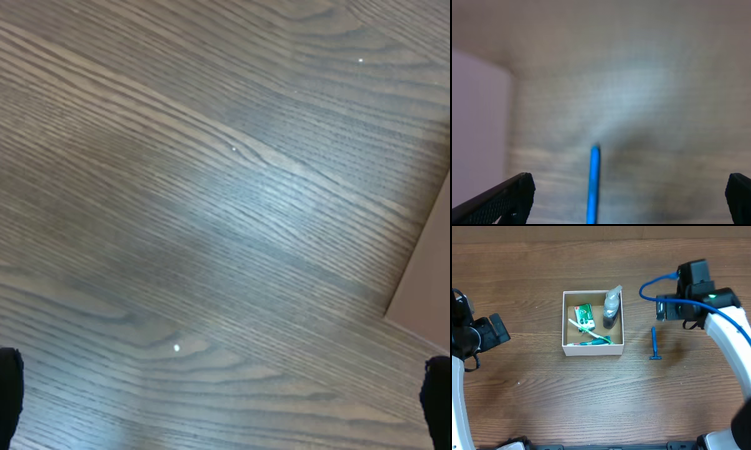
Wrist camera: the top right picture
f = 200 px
The side offset from the fingertips to the blue razor seen at x=594, y=181 works out to 4 cm left.
The forward distance from the fingertips along the gripper's axis to the blue razor seen at x=594, y=181 is 11 cm.
